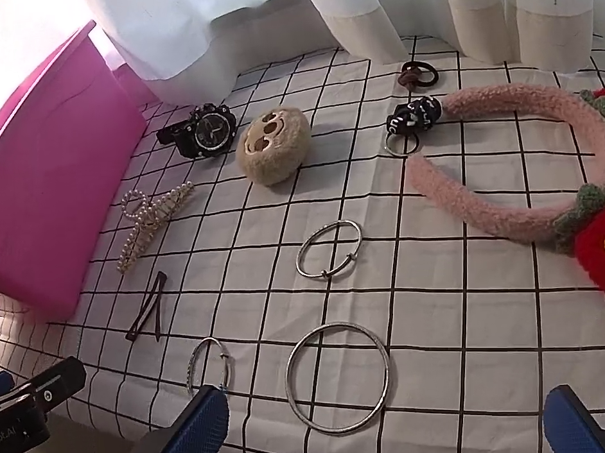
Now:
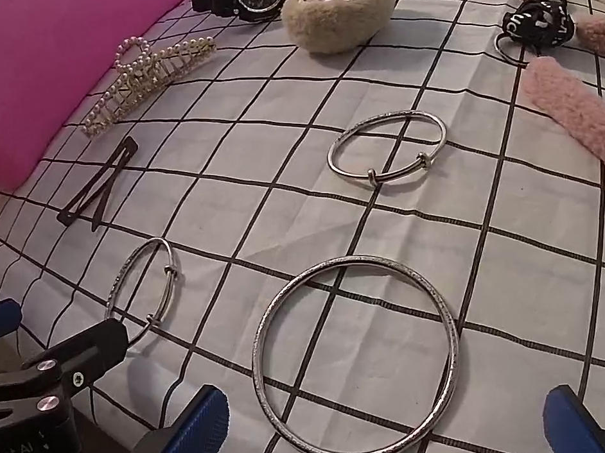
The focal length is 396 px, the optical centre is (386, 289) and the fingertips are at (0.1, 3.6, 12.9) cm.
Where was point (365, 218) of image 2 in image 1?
[326, 300]
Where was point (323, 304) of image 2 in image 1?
[316, 354]
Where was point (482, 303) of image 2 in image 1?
[397, 333]
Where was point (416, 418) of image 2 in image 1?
[375, 401]
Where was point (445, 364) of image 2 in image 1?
[384, 371]
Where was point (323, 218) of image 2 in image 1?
[304, 305]
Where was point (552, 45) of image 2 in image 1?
[425, 129]
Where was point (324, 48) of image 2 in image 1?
[272, 182]
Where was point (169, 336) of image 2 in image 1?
[234, 393]
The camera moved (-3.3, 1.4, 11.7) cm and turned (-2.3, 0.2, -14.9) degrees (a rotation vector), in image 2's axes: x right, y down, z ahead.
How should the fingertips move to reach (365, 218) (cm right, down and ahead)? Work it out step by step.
In image 1: (326, 300)
Lens distortion: small
Corrected for the turn = (326, 300) rotated by (2.3, -0.2, 14.9) degrees = (326, 268)
Disparity in y = 268 − 218 = 50 px
Pixels from centre = 268 − 289 = -21 px
Depth = (focal length × move down − pixels from centre × move ahead) ÷ disparity = (396 × 1.4 − (-21) × 11.7) ÷ 50 = (554.4 − (-245.7)) ÷ 50 = 800.1 ÷ 50 = 16.0 cm
Right of the camera = (x − centre x) × depth ÷ focal length = (365 − 386) × 16.0 ÷ 396 = -0.8 cm
Down from the camera = (y − centre y) × depth ÷ focal length = (218 − 289) × 16.0 ÷ 396 = -2.9 cm
From the fingertips = (right, down, depth) − fingertips = (-0.8, -2.9, 16.0) − (0.1, 3.6, 12.9) = (-0.9, -6.5, 3.1) cm
Would the fingertips close on that exact spot? no
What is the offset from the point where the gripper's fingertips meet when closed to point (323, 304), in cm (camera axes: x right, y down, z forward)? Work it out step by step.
In image 1: (316, 354)
Lens distortion: too large to triangulate
Depth by eye ≈ 14.2 cm
Right of the camera = (x − centre x) × depth ÷ focal length = (323 − 386) × 14.2 ÷ 396 = -2.3 cm
Down from the camera = (y − centre y) × depth ÷ focal length = (304 − 289) × 14.2 ÷ 396 = 0.5 cm
From the fingertips = (right, down, depth) − fingertips = (-2.3, 0.5, 14.2) − (0.1, 3.6, 12.9) = (-2.4, -3.1, 1.3) cm
Would the fingertips close on that exact spot? no
